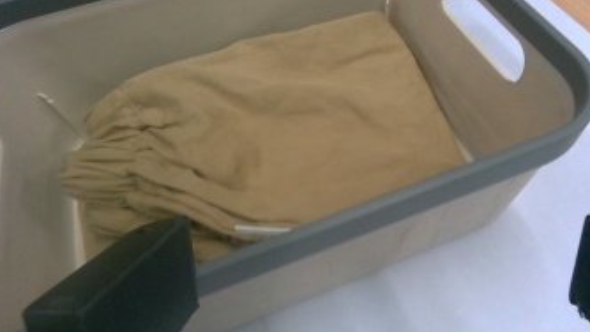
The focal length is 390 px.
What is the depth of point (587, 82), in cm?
15.2
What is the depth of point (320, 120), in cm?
23.0
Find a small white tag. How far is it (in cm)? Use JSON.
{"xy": [248, 232], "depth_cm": 18.3}
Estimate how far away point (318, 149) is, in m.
0.224
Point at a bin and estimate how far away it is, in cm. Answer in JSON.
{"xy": [60, 55], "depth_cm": 21.9}
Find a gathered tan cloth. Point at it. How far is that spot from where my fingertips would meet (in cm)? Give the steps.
Where the fingertips would meet: at (377, 228), depth ≈ 11.2 cm
Gathered tan cloth: at (264, 133), depth ≈ 22.7 cm
Ahead = object depth − fingertip depth = 22.7 − 11.2 = 11.5 cm
Right of the fingertips ≈ -5.8 cm
Down from the fingertips ≈ -5.0 cm
Total distance = √(ahead² + right² + down²) = √(11.5² + (-5.8)² + (-5.0)²) = 13.8 cm
